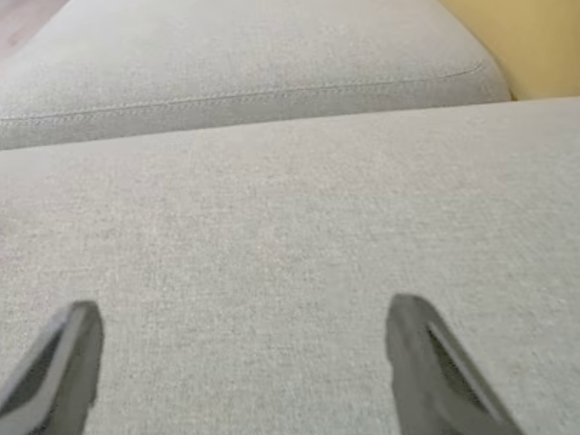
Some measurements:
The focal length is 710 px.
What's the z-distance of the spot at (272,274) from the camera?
About 29.8cm

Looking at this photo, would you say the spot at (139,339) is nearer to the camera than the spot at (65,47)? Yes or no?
Yes

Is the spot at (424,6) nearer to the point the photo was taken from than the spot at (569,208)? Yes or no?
No

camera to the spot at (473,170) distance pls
About 37.9cm

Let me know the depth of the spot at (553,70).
About 68.1cm

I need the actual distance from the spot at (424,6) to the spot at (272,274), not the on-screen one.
About 64.7cm

